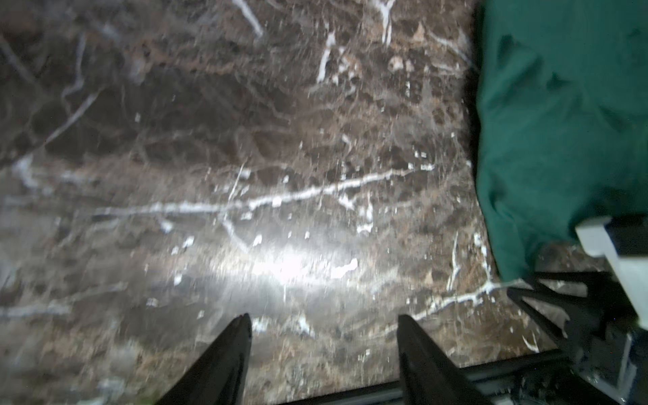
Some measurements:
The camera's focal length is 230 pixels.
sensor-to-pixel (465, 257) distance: 28.2 cm
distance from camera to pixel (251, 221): 19.6 cm
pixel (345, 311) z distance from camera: 24.1 cm
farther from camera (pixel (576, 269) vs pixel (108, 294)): pixel (576, 269)
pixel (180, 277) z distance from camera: 18.6 cm
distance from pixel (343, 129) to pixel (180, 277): 18.2 cm
